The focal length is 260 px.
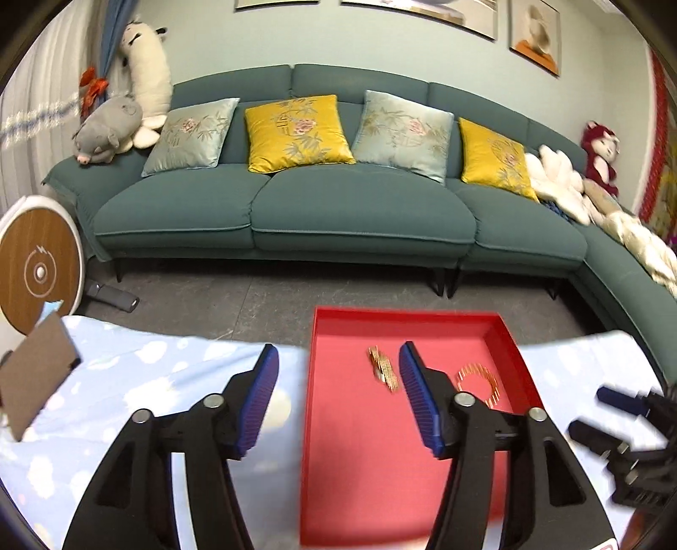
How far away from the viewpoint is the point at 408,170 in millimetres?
1010

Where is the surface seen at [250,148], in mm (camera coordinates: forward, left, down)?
(1016, 403, -611)

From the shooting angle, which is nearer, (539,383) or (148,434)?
(148,434)

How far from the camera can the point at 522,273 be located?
2.880 feet

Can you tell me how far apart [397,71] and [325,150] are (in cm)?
72.8

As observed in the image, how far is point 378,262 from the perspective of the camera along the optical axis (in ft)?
2.743

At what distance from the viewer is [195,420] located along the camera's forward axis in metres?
0.066

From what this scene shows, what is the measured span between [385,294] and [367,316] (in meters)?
0.724

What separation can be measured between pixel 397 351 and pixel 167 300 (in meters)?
0.941

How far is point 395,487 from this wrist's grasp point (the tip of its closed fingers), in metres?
0.164

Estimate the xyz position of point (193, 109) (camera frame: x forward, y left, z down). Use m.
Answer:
(0.891, 0.694, -0.826)

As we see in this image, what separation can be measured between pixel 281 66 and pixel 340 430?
4.967ft

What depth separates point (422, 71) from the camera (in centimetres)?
103.7

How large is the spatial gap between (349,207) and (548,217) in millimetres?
888

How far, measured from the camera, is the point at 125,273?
0.968 m

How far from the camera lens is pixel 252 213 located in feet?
2.367

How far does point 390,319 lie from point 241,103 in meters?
1.329

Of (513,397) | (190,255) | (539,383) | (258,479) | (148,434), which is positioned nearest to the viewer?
(148,434)

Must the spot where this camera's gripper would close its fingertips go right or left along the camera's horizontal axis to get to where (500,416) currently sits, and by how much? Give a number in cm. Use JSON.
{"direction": "right", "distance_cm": 5.1}

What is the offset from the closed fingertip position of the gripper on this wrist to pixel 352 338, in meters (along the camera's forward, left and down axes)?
(0.186, -0.016, 0.032)

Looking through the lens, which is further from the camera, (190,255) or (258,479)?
(190,255)

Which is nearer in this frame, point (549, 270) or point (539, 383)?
point (539, 383)

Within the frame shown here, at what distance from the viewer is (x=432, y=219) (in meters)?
0.749

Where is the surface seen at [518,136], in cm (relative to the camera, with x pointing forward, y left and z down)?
(112.0, -107.9, -89.1)

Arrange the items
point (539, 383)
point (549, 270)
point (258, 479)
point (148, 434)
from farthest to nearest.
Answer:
point (549, 270) > point (539, 383) > point (258, 479) > point (148, 434)

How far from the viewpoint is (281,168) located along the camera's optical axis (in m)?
0.930

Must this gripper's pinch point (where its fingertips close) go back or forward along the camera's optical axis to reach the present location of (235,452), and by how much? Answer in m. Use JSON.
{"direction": "back", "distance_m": 0.067}
